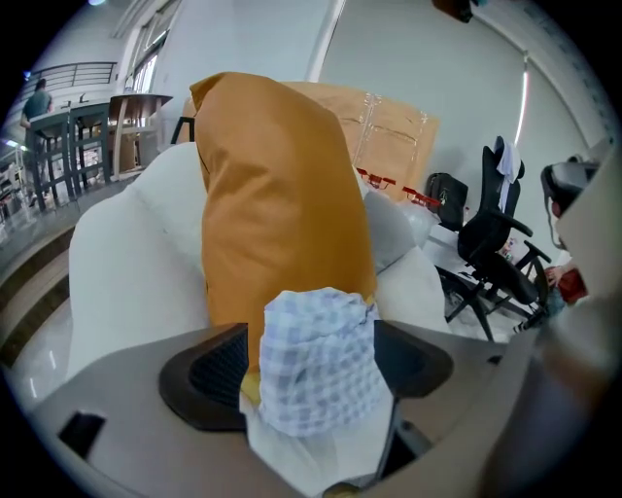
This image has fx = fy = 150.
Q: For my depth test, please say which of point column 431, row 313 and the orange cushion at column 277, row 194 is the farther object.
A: point column 431, row 313
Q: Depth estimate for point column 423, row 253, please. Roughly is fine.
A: about 18 inches
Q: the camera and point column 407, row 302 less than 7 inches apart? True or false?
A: false
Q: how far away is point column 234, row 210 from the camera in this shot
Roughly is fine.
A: about 6 inches
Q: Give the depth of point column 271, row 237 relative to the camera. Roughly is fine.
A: about 6 inches
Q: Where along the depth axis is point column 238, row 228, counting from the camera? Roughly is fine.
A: about 6 inches
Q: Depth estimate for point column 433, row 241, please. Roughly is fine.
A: about 35 inches
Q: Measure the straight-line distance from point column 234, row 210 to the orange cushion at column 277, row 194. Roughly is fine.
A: about 2 inches
